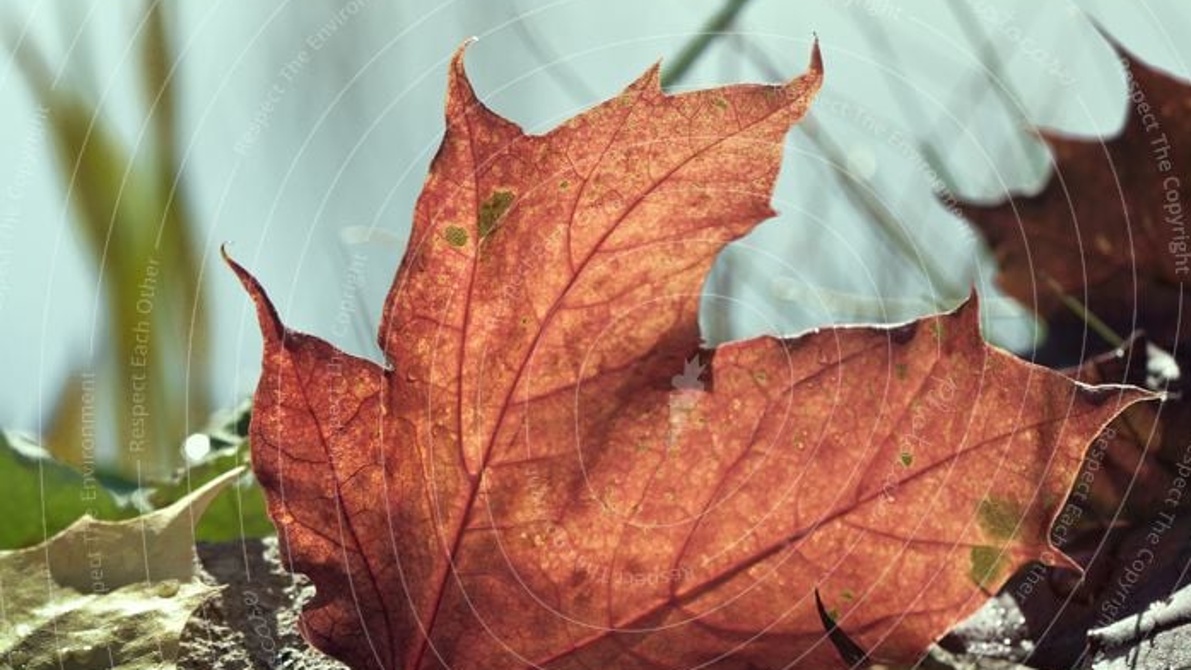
**distance camera the autumn leaf near (x=638, y=474)
Options: 23.9 centimetres | 47.1 centimetres**
23.9 centimetres

